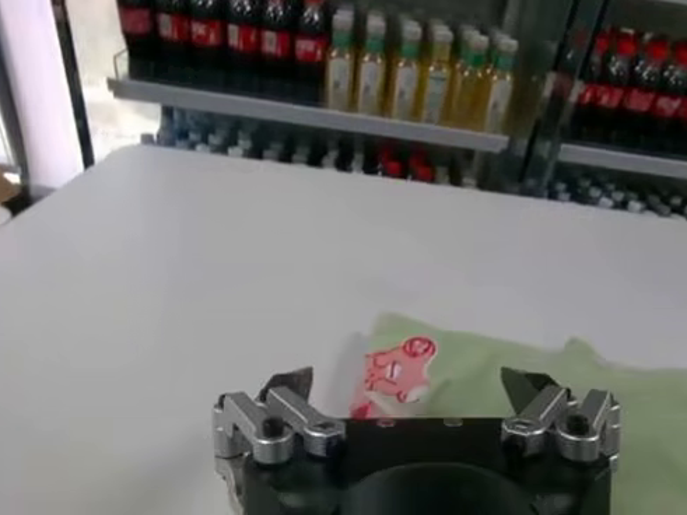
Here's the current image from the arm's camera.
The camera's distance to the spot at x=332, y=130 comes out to 126.7 centimeters.
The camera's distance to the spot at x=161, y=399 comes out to 26.5 centimeters.
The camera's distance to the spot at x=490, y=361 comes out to 31.1 centimeters.
